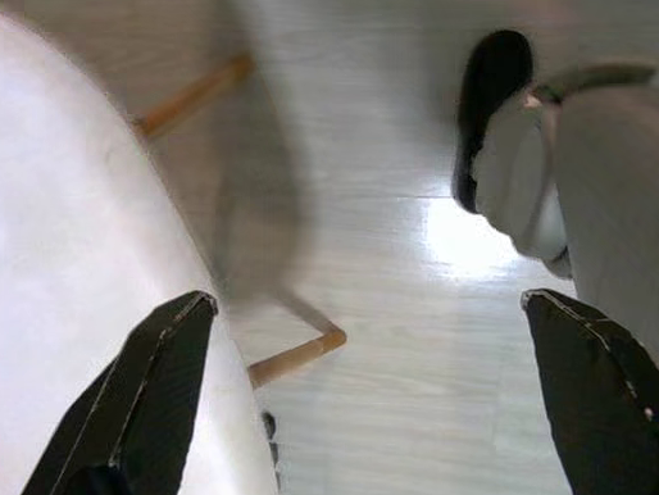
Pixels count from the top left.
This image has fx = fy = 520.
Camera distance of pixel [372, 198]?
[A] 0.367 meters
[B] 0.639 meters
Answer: B
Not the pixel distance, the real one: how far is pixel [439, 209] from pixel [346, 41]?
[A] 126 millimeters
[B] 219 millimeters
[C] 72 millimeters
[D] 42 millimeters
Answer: B
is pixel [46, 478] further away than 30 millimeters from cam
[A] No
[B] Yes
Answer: B
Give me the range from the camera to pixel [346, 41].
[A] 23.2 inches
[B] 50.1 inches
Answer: A
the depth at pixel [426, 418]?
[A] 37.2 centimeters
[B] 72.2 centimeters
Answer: B
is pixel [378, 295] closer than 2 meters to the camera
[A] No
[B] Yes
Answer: B
